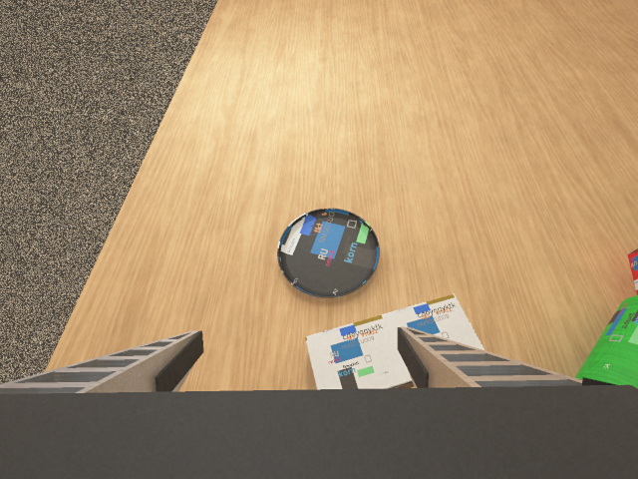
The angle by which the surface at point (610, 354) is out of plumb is 28°.
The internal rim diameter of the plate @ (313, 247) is 0.129 metres.
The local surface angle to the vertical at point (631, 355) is 50°.
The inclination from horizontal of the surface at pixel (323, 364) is 0°.
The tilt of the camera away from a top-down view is 32°.
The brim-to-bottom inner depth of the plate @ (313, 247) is 0.009 metres.
